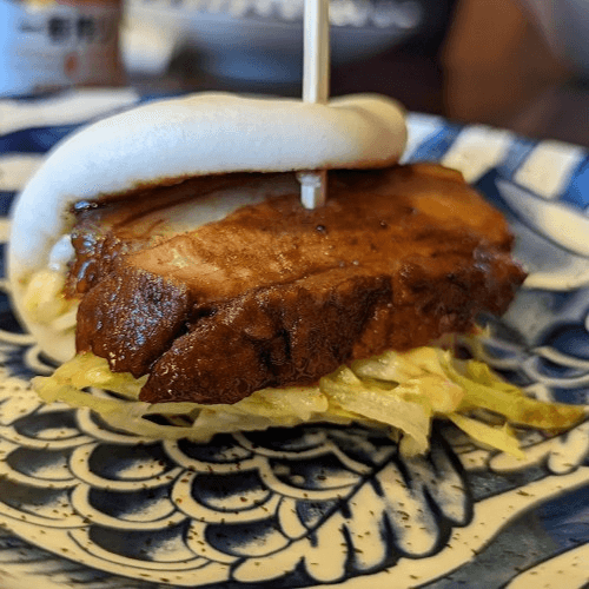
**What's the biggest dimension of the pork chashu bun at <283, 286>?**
0.099 m

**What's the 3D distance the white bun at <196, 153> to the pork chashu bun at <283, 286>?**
0.032 m

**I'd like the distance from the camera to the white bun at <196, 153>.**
0.230 m

